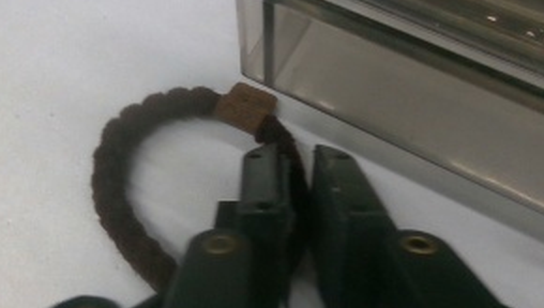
The 3D distance between the point at (496, 198) and the point at (120, 94) comes to 4.5 inches.
The point at (57, 36) is at a depth of 5.3 inches.
From the lens, the point at (188, 109) is about 4.9 inches away.
Of the point at (346, 293) and the point at (120, 94), the camera is farther from the point at (120, 94).
